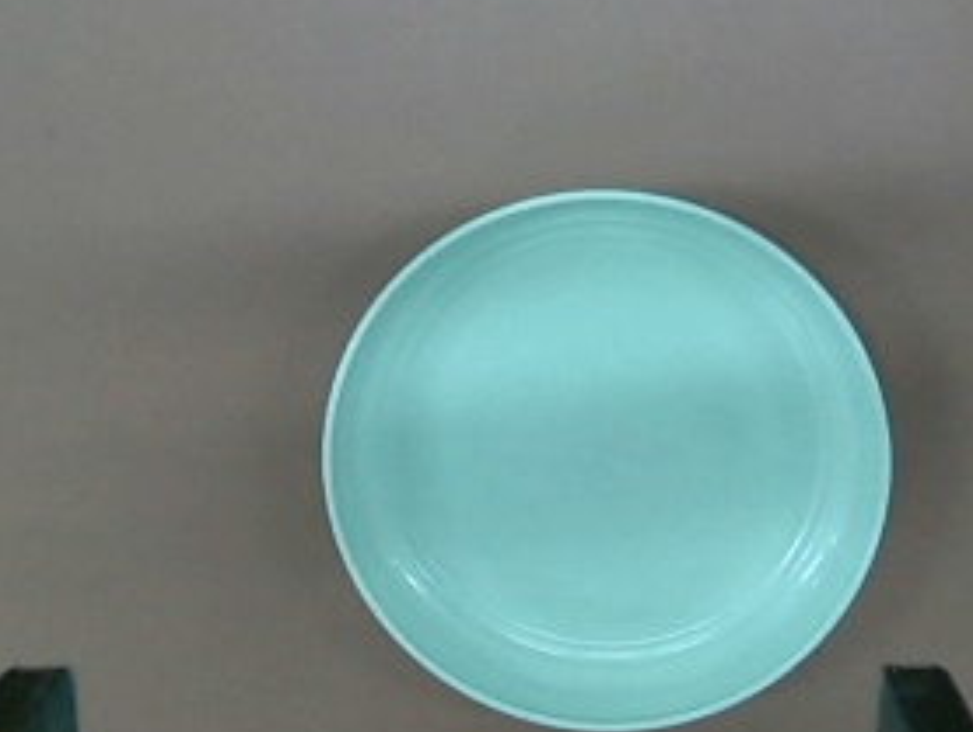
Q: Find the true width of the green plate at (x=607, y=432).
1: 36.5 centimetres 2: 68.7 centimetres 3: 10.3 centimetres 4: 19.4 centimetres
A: 4
